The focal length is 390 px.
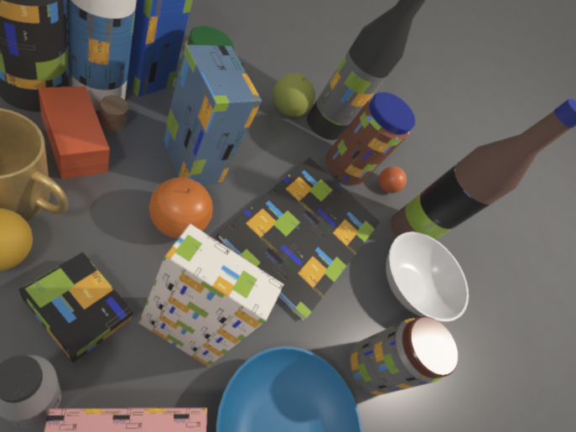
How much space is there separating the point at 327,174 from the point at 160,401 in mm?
427

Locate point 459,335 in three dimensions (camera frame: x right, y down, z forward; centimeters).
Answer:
(26.7, 18.8, 62.3)

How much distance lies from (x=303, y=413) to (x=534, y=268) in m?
0.59

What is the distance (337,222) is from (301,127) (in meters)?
0.21

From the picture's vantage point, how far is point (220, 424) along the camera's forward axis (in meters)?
0.39

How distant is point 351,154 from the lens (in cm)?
64.1

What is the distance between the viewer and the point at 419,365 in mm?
416

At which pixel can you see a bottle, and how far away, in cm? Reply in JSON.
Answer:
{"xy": [24, 390], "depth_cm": 26.3}

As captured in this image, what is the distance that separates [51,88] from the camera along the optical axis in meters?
0.48

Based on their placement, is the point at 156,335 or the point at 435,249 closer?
the point at 156,335

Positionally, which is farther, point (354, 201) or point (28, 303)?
point (354, 201)

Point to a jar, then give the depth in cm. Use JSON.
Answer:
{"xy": [370, 137], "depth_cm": 60.6}

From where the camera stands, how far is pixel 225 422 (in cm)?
40.0

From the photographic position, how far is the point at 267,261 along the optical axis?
1.747 ft

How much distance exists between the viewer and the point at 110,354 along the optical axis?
1.325 feet

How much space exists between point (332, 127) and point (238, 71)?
0.28m

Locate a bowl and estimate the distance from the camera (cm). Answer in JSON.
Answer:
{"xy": [426, 278], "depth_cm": 65.1}

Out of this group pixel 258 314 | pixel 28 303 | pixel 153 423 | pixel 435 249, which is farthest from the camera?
pixel 435 249

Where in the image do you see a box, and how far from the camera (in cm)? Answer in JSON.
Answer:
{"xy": [76, 305], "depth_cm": 38.7}

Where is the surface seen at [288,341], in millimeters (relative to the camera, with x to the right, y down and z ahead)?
(1, 160, 497)

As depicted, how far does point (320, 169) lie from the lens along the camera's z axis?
0.67 metres
